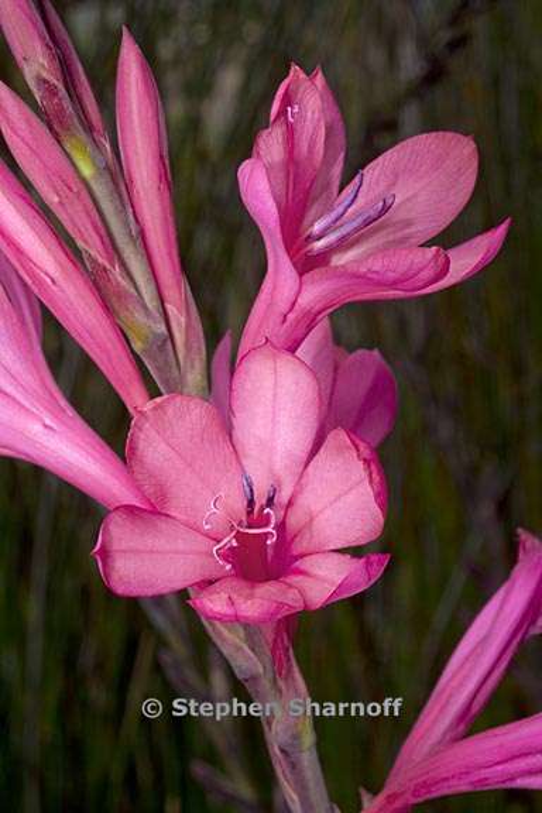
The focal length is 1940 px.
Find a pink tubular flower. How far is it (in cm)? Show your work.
Location: (157, 201)
Edges: (123, 34), (194, 390)
Size in pixels = sqrt((194 - 123)^2 + (390 - 34)^2) = 363 px
Physical size: about 5.0 cm
Distance from the camera = focal length * physical size / size in pixels = 1940 * 5.0 / 363 = 26.7 cm
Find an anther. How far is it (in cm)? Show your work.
Location: (352, 226)
Edges: (306, 253), (394, 199)
Size in pixels = sqrt((394 - 306)^2 + (253 - 199)^2) = 103 px
Physical size: about 1.4 cm
Distance from the camera = focal length * physical size / size in pixels = 1940 * 1.4 / 103 = 26.4 cm
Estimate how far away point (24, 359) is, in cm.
27.1
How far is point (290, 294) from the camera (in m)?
0.264
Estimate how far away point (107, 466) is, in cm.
26.9
